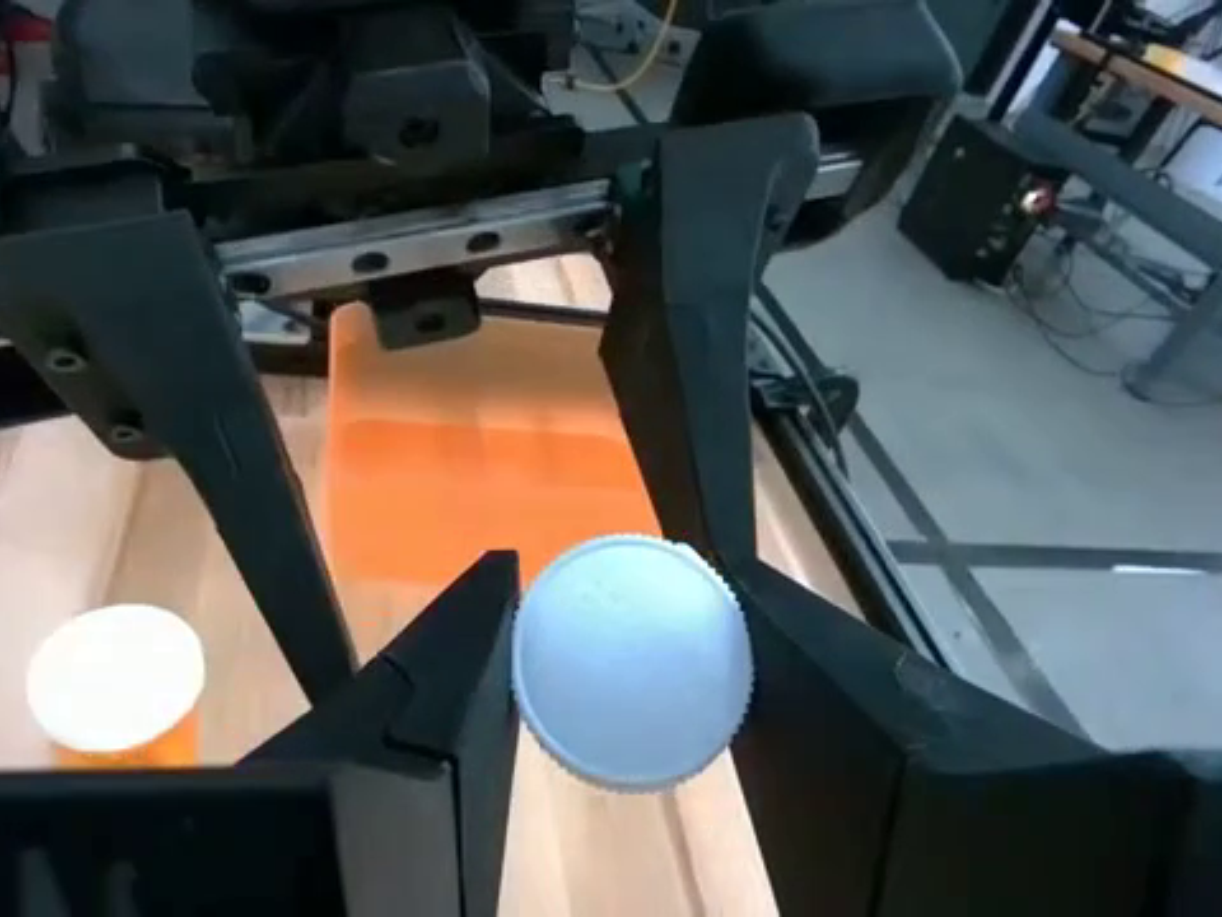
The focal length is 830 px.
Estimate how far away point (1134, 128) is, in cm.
305.0
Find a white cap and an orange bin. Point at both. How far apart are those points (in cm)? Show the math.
White cap: pixel (630, 627), depth ≈ 8.2 cm
Orange bin: pixel (477, 441), depth ≈ 36.8 cm
Offset across the image ≈ 4.7 cm
Depth offset = 36.8 − 8.2 = 28.6 cm
Total distance = √(offset across the image² + depth offset²) = √(4.7² + 28.6²) = 29.0 cm
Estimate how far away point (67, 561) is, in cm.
32.8
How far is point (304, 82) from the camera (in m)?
0.124
